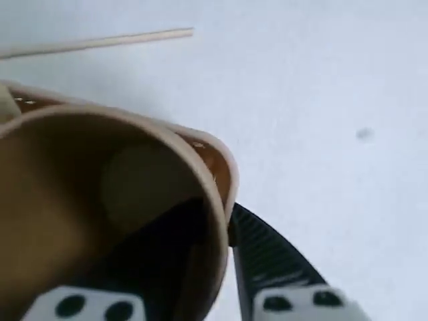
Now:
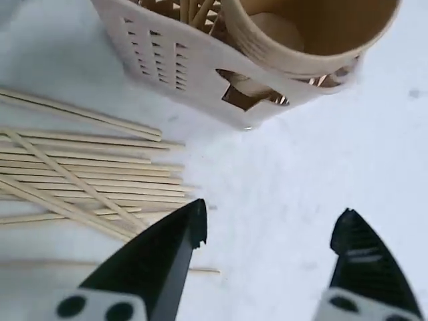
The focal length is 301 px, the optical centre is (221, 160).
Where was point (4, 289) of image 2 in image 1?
out of view
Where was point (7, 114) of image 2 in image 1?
out of view
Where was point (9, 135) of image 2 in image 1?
out of view
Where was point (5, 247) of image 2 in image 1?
out of view
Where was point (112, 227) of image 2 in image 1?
out of view
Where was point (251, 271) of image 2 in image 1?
out of view
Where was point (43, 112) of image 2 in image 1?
out of view
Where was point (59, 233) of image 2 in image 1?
out of view
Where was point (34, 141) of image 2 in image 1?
out of view
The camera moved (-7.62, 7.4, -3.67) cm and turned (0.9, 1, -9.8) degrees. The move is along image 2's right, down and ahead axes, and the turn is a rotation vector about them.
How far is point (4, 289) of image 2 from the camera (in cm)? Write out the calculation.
Match in image 1: out of view, so can't triangulate
Estimated depth ≈ 26.4 cm
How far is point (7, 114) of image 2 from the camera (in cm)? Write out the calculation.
Match in image 1: out of view, so can't triangulate
Estimated depth ≈ 26.5 cm
